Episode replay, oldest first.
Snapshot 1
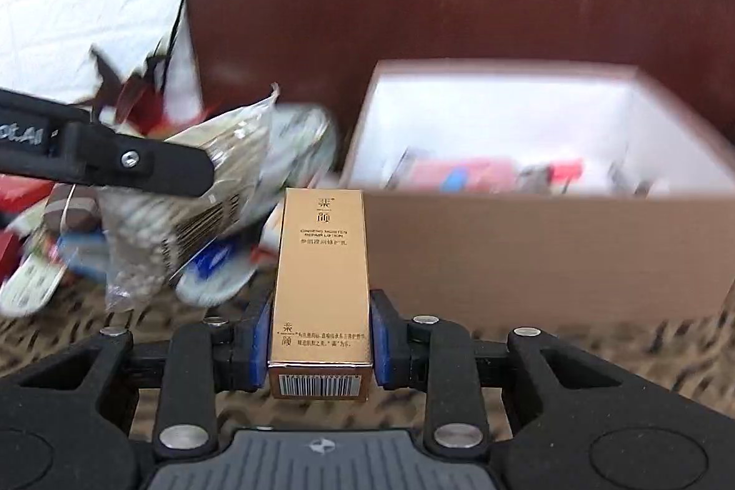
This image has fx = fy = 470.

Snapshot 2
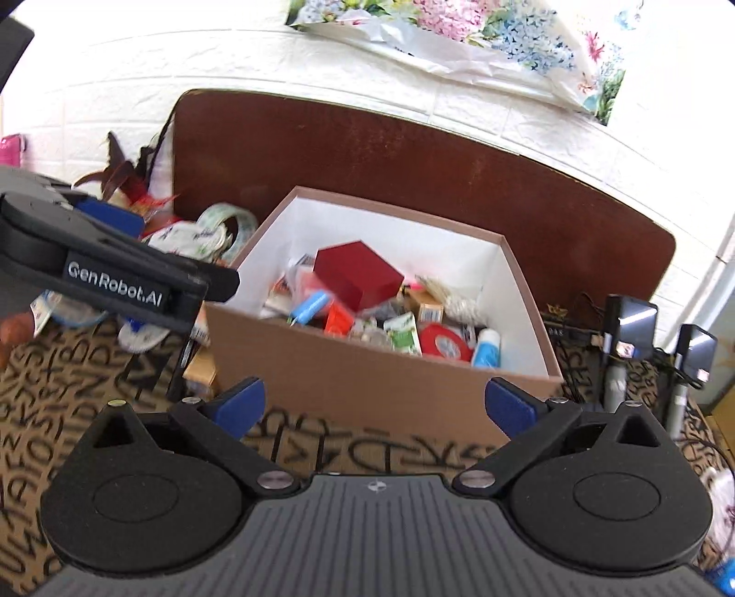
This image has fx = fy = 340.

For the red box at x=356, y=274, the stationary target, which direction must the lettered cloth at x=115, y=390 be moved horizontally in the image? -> right
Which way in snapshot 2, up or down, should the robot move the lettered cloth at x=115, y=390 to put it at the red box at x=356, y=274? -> up
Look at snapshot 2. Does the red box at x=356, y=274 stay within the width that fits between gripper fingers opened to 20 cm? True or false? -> true
